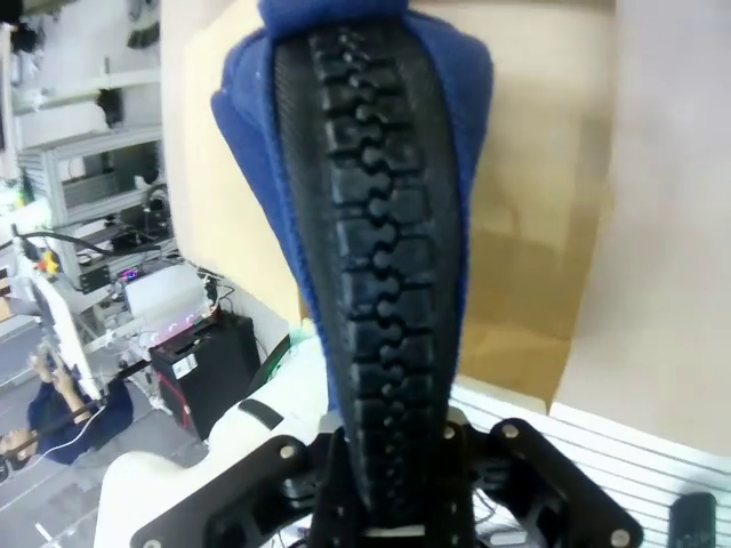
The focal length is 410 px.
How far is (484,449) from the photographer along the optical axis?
0.103 m

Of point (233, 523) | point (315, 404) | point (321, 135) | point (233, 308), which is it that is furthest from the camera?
point (233, 308)

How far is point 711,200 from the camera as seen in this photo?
186 millimetres

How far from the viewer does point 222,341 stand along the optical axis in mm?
1840

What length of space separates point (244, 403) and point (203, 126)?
0.306 metres

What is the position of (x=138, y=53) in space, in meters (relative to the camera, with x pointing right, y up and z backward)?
(-1.219, 1.216, -1.728)

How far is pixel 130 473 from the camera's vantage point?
0.367 metres

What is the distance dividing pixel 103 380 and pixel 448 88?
208.9cm

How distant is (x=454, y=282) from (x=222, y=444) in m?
0.402

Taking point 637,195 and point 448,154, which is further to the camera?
point 637,195

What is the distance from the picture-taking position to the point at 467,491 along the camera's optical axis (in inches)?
3.34

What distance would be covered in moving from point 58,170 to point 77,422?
1344 millimetres

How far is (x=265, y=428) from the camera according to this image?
42.1cm

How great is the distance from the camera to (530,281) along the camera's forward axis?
0.277m

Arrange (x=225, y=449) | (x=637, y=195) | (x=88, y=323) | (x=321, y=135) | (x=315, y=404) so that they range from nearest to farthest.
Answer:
(x=321, y=135), (x=637, y=195), (x=225, y=449), (x=315, y=404), (x=88, y=323)

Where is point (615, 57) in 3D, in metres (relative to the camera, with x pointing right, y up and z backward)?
(0.148, 0.133, -0.189)

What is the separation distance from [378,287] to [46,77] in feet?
13.904

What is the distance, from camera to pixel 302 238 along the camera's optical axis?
0.067 meters

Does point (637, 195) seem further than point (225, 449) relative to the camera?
No

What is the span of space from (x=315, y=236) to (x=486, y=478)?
81mm

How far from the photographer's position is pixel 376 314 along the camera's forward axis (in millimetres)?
67

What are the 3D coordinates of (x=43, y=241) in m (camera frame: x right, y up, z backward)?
(-1.355, 0.163, -1.348)
